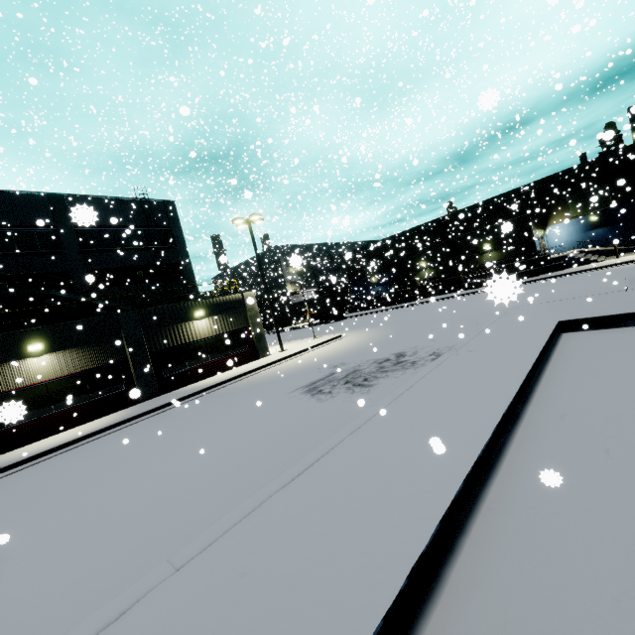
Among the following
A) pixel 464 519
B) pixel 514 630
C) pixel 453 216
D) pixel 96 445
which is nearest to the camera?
pixel 514 630

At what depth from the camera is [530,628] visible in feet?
9.11

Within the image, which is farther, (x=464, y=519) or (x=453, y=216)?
(x=453, y=216)

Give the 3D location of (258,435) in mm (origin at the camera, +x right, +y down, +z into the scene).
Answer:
(-1588, 3162, 8539)

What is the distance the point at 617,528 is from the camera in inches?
137

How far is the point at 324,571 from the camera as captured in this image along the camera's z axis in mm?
3344

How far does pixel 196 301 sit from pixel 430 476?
18749 mm

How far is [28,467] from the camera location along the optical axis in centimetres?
1109

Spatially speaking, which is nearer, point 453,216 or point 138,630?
point 138,630

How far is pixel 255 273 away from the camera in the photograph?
63.3 metres

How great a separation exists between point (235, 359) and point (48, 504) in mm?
13331

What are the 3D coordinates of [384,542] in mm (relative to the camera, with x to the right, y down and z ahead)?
(742, 2491, 3520)

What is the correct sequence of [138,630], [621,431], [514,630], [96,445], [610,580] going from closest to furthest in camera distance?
[514,630] < [610,580] < [138,630] < [621,431] < [96,445]

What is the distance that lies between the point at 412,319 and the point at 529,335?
46.4 ft

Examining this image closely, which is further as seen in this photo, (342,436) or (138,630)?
(342,436)

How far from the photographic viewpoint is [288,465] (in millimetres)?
6414

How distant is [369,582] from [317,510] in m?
1.37

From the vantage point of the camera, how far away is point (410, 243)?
168 ft

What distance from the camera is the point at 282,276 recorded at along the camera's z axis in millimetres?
58125

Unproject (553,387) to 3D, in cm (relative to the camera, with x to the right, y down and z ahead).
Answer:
(544, 162, 734)

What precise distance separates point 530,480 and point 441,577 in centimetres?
210

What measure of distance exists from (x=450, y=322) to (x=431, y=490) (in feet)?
52.2

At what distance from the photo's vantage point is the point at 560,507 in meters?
3.96
